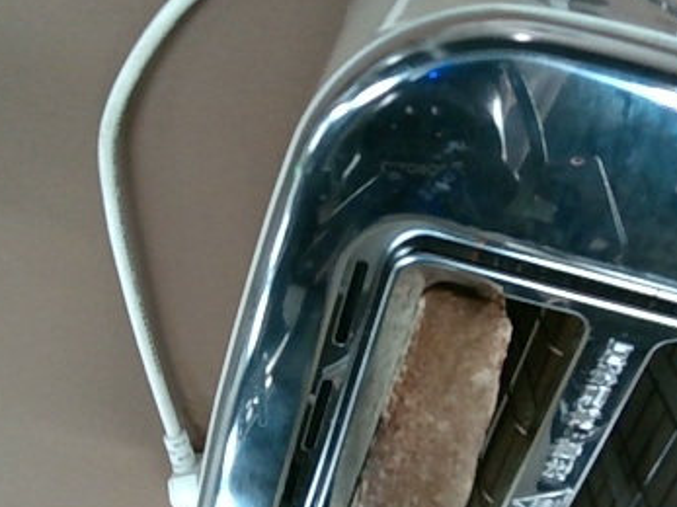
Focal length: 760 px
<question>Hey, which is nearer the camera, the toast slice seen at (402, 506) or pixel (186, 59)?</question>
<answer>toast slice seen at (402, 506)</answer>
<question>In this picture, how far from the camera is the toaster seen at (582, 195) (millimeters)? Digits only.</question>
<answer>137</answer>
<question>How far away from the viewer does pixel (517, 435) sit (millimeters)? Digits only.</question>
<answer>169</answer>
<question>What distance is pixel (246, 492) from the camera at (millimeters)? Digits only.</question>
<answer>174</answer>
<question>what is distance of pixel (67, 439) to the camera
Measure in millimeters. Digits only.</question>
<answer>417</answer>
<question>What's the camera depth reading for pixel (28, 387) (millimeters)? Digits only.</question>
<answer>402</answer>
